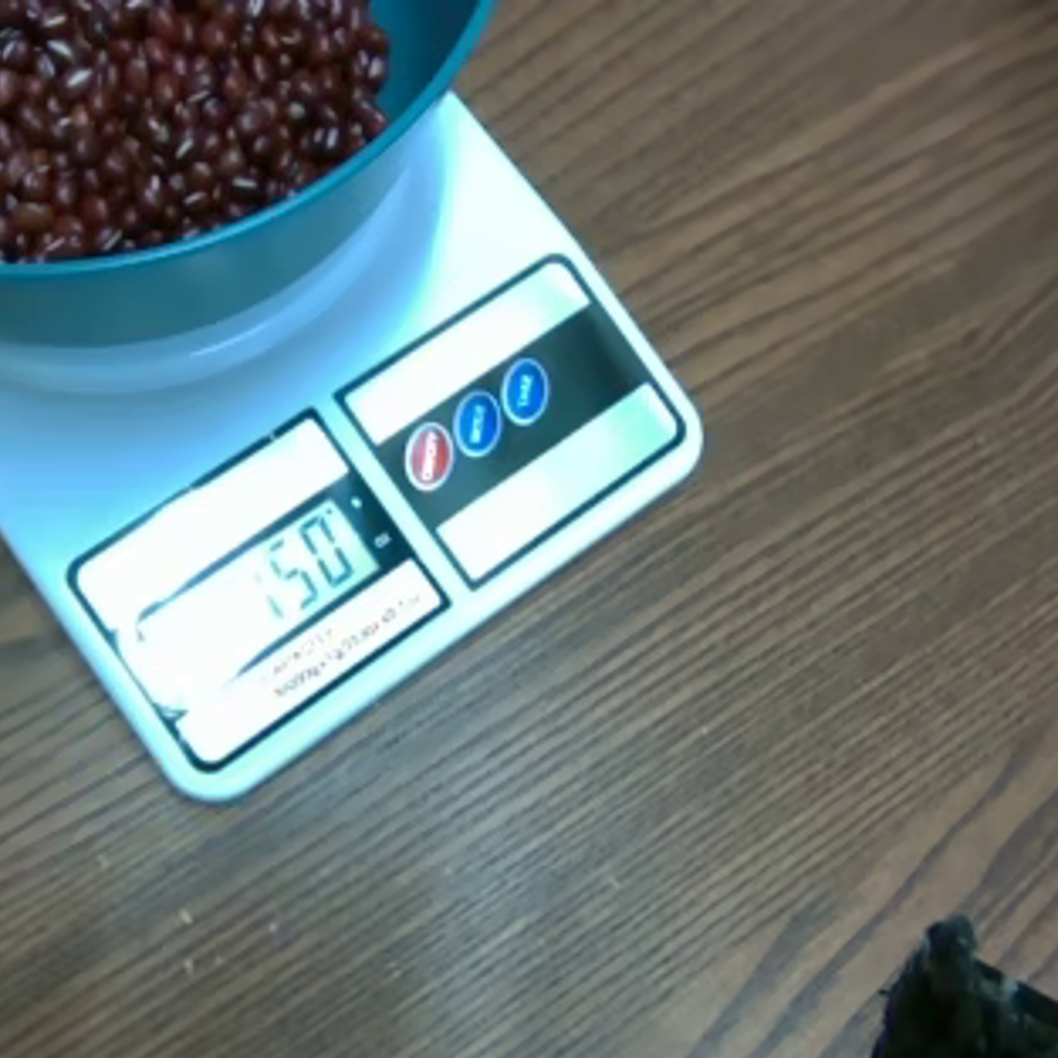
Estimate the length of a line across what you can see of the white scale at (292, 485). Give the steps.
Physical span ≈ 15.0 cm
Opposite edges: (18, 555), (538, 196)
Apparent span = √((538 - 18)² + (555 - 196)²) = 632 px
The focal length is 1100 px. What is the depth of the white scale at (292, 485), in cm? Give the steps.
Depth = focal length · physical span / apparent span = 1100 · 15.0 / 632 = 26.1 cm
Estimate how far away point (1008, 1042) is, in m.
0.08
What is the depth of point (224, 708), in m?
0.24
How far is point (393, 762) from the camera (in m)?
0.26
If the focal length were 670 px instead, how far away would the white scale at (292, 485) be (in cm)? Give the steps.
Depth = focal length · physical span / apparent span = 670 · 15.0 / 632 = 15.9 cm
